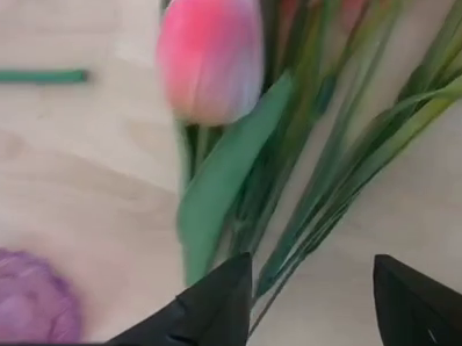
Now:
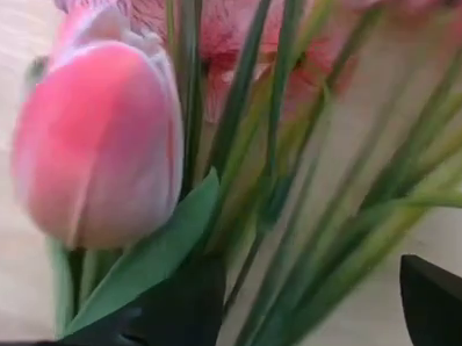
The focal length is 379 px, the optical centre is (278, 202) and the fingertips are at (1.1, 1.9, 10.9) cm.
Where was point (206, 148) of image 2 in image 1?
[282, 53]
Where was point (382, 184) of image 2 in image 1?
[416, 78]
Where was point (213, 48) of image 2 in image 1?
out of view
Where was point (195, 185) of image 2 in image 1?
[274, 81]
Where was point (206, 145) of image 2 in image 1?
[282, 51]
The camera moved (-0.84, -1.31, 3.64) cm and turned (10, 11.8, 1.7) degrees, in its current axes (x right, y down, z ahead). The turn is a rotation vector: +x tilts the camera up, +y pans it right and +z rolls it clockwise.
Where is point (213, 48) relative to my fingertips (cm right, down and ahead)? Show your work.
Same point in image 1: out of view, so can't triangulate
Estimated depth ≈ 10.0 cm
Right of the camera = (x - centre x) · depth / focal length = (213 - 278) · 10.0 / 379 = -1.7 cm
Down from the camera = (y - centre y) · depth / focal length = (48 - 202) · 10.0 / 379 = -4.1 cm
From the fingertips = (right, down, depth) - fingertips = (-1.7, -4.1, 10.0) - (1.1, 1.9, 10.9) = (-2.8, -6.0, -0.9) cm
Between the fingers? no
